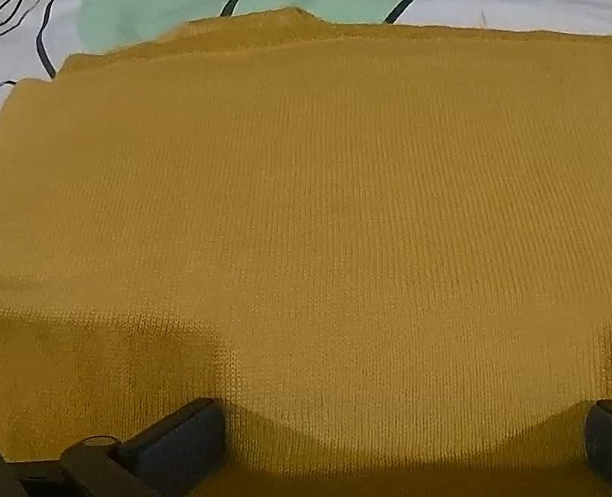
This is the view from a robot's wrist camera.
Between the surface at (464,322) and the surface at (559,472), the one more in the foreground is the surface at (559,472).
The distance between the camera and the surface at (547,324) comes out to 0.13 m.
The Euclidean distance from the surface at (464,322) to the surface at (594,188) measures 0.06 m.
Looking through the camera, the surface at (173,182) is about 0.17 m away.
